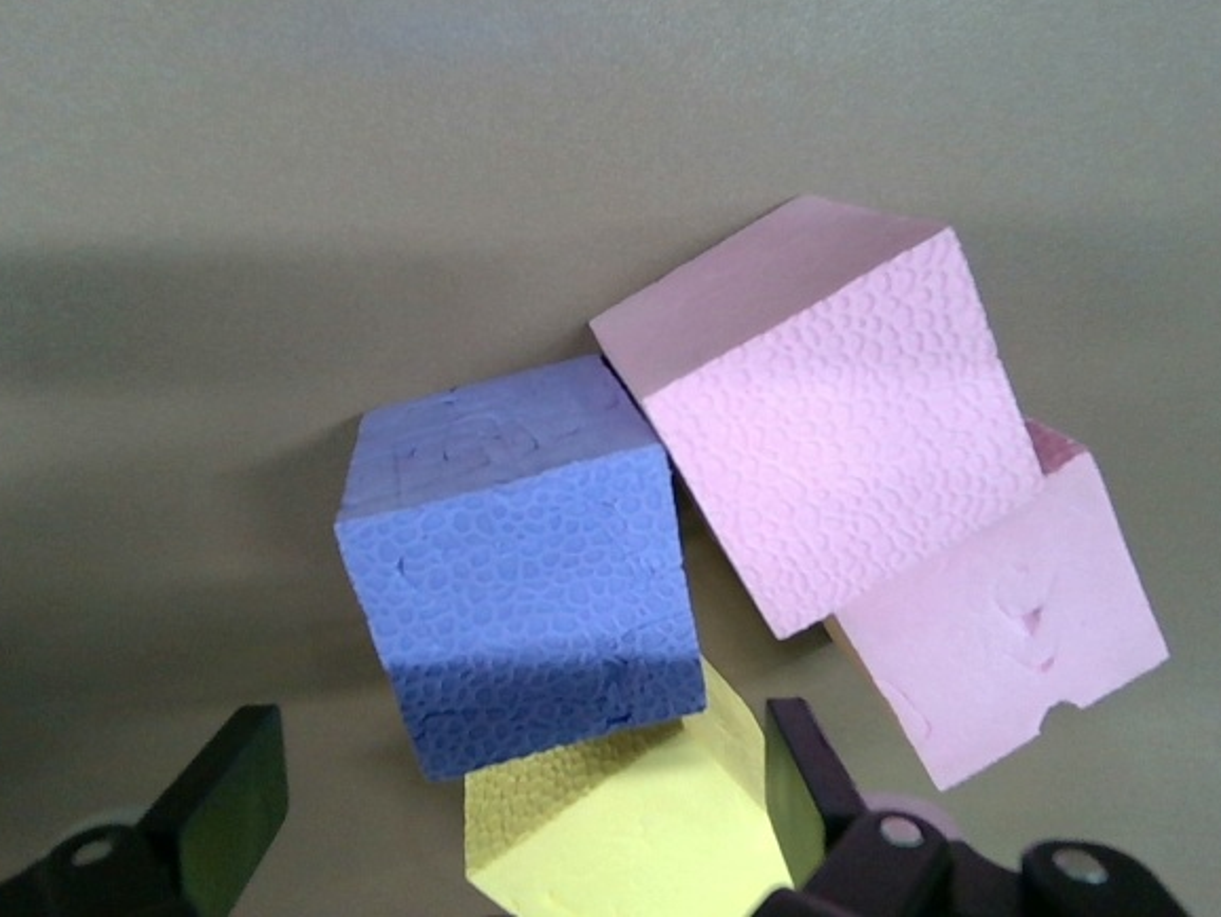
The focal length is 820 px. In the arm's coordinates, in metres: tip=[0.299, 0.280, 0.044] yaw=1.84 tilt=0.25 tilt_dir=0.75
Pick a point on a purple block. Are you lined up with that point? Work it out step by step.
Purple block: pixel (514, 560)
Going straight down, the gripper lands at: (528, 710)
Error right in the image ≈ -0.002 m
Error up in the image ≈ 0.038 m
Image right, in the arm's axes = (cos(yaw), sin(yaw)) = (cos(1.84), sin(1.84)) = (-0.266, 0.964)
Image up, in the arm's axes = (-sin(yaw), cos(yaw)) = (-0.964, -0.266)
Move = error right * image right + error up * image up = -0.002 * (-0.266, 0.964) + 0.038 * (-0.964, -0.266) = (-0.036, -0.012) m
New position = tip + move = (0.299, 0.280) + (-0.036, -0.012) = (0.263, 0.268) m
Length of the move = sqrt((-0.036)^2 + (-0.012)^2) = 0.038 m
Lined up (within 0.02 m)? 0.038 >= 0.02, so no
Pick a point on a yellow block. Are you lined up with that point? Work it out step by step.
Yellow block: pixel (620, 833)
Going straight down, the gripper lands at: (528, 710)
Error right in the image ≈ 0.018 m
Error up in the image ≈ -0.029 m
Image right, in the arm's axes = (cos(yaw), sin(yaw)) = (cos(1.84), sin(1.84)) = (-0.266, 0.964)
Image up, in the arm's axes = (-sin(yaw), cos(yaw)) = (-0.964, -0.266)
Move = error right * image right + error up * image up = 0.018 * (-0.266, 0.964) + (-0.029) * (-0.964, -0.266) = (0.023, 0.025) m
New position = tip + move = (0.299, 0.280) + (0.023, 0.025) = (0.322, 0.305) m
Length of the move = sqrt(0.023^2 + 0.025^2) = 0.034 m
Lined up (within 0.02 m)? 0.034 >= 0.02, so no
